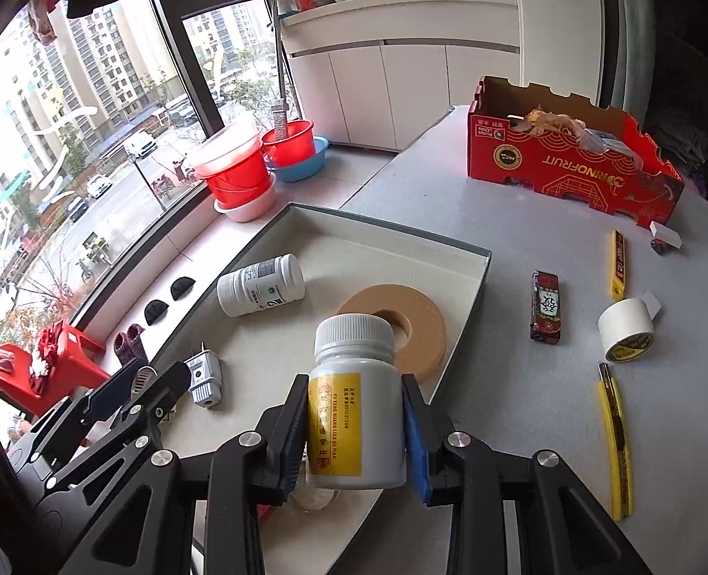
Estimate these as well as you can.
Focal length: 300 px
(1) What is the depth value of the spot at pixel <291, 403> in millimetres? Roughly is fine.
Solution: About 92 mm.
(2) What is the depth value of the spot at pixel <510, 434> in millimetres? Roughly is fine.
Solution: About 159 mm.
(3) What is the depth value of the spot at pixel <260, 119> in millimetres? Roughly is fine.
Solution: About 1413 mm.
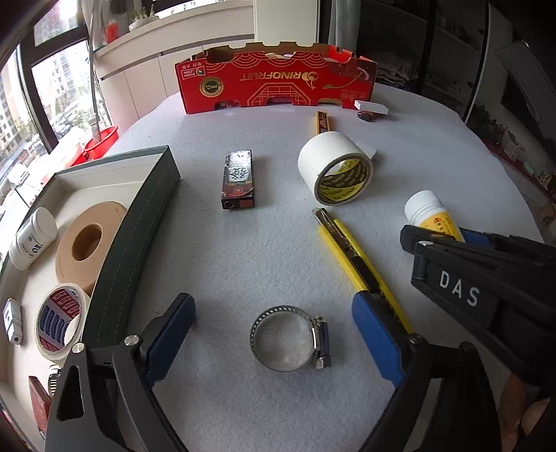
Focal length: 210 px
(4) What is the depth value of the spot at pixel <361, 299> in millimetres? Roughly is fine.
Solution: About 97 mm.
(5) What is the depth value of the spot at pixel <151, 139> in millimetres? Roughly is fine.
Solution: About 232 mm.
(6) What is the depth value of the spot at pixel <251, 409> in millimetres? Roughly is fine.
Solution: About 82 mm.
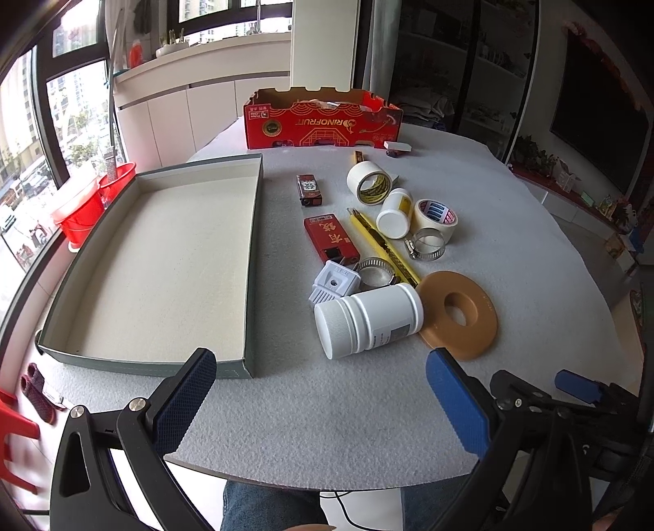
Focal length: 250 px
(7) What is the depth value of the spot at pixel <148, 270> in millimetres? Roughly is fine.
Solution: About 203 mm.
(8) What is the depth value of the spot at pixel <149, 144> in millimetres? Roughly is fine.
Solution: About 1107 mm.
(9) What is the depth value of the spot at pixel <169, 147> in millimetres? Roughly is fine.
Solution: About 1144 mm.
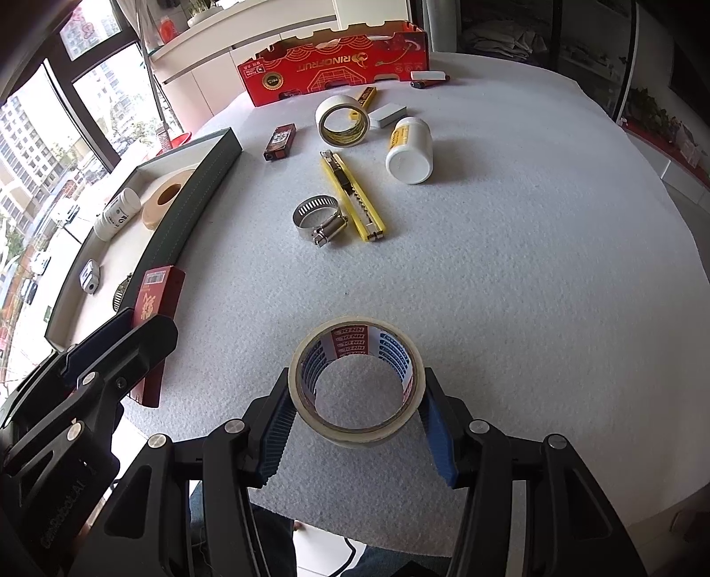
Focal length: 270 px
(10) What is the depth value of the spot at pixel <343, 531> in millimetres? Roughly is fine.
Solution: About 99 mm.
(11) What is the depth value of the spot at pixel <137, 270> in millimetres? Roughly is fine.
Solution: About 156 mm.
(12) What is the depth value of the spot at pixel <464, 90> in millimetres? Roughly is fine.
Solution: About 276 mm.
